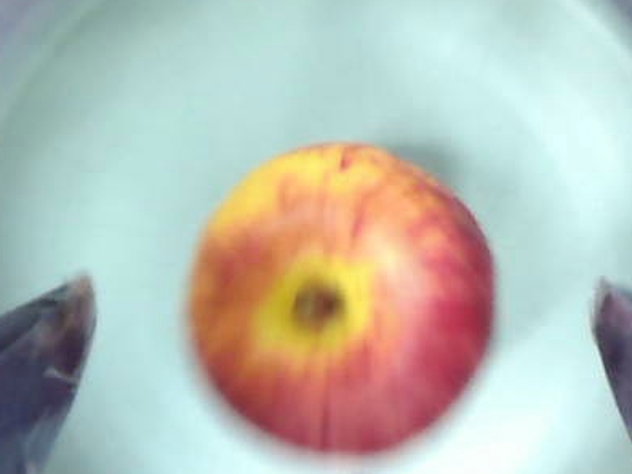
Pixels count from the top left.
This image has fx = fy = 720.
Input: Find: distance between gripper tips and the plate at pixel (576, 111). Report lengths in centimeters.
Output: 9.4cm.
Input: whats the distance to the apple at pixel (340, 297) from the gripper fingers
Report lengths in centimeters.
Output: 0.3cm.
